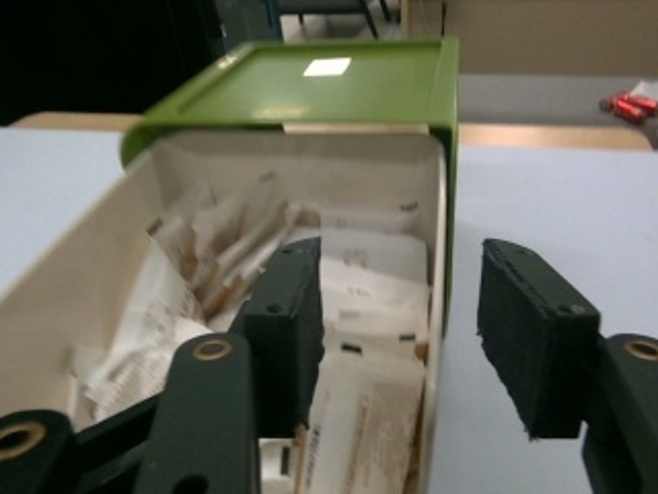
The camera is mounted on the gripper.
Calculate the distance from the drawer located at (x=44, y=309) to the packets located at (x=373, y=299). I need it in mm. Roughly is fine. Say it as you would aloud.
one hundred seventeen millimetres

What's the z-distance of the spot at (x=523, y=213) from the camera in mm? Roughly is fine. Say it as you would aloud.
three hundred thirty millimetres

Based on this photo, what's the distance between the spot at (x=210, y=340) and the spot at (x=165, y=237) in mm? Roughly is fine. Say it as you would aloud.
one hundred forty-four millimetres

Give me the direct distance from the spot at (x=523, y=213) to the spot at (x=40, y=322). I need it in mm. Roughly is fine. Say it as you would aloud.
three hundred four millimetres

